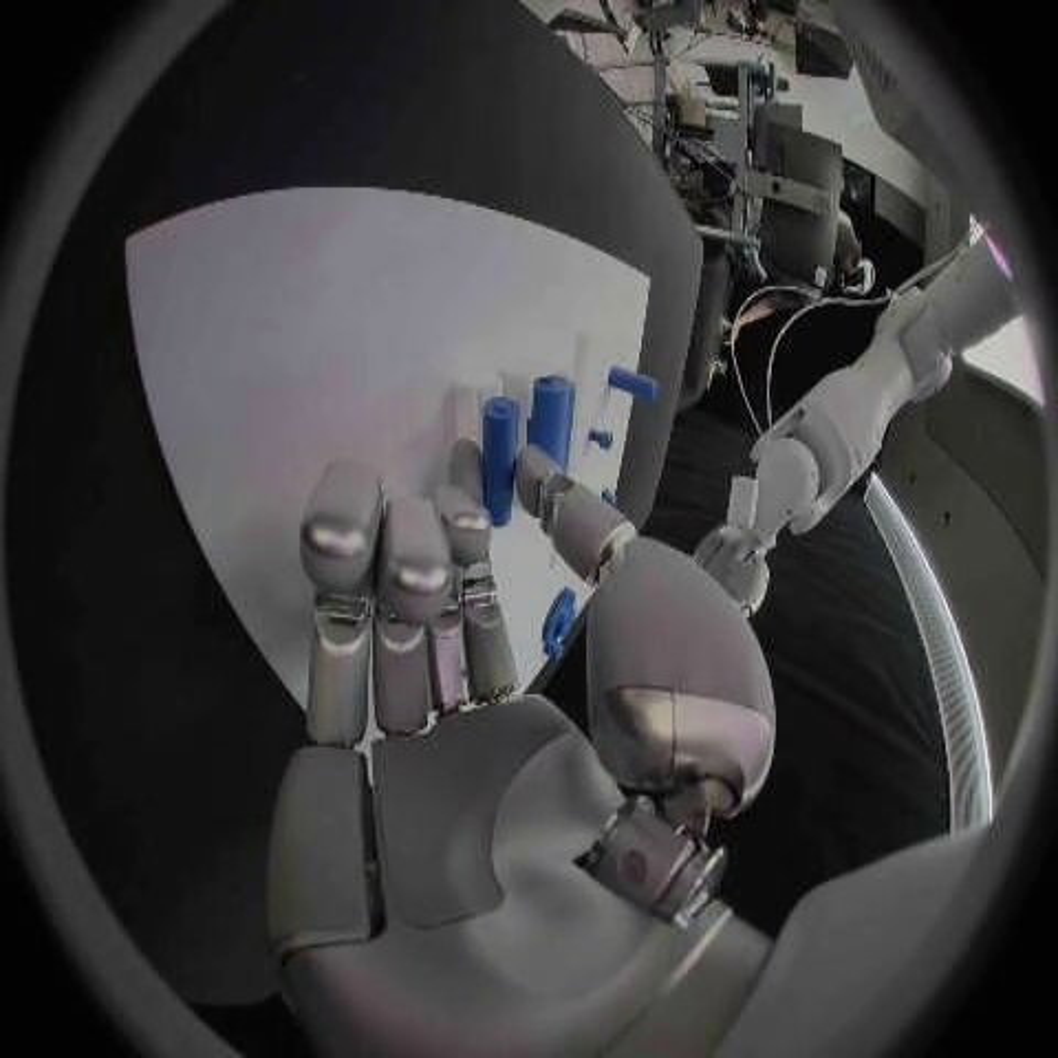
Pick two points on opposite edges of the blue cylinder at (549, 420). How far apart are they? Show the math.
Physical span ≈ 2.2 cm
Edge pixels: (530, 418), (572, 423)
Span in the image = √((572 − 530)² + (423 − 418)²) = 42 px
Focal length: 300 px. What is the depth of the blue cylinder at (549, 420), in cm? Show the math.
Distance = focal length × physical span ÷ span in the image = 300 × 2.2 ÷ 42 = 15.7 cm
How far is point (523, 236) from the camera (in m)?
0.122
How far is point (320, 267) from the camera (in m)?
0.066
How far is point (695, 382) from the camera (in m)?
1.238
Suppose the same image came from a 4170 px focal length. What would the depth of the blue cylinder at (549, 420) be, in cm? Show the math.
Distance = focal length × physical span ÷ span in the image = 4170 × 2.2 ÷ 42 = 218.4 cm
